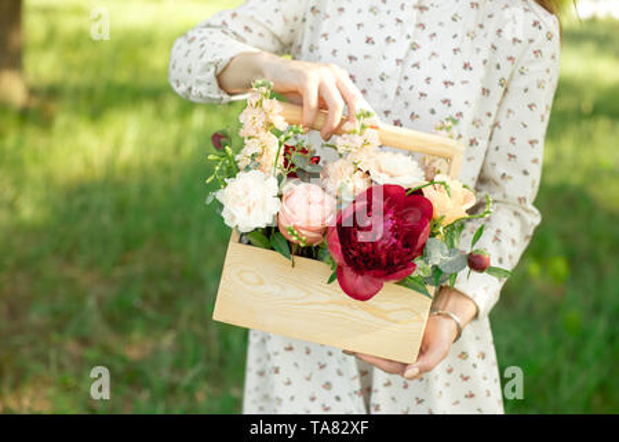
The depth at the flower arrangement at (345, 203) is 37 in.
The red peony at (378, 239) is approximately 4 in in width.
Physically, the flower arrangement at (345, 203) is about 13 in in length.
distance from the red peony at (378, 239) to the wooden box at (317, 300) is roughly 5 in
The camera is separated from the wooden box at (317, 300) by 39 in.
From the lens, the wooden box handle at (394, 138) is about 39 in away.
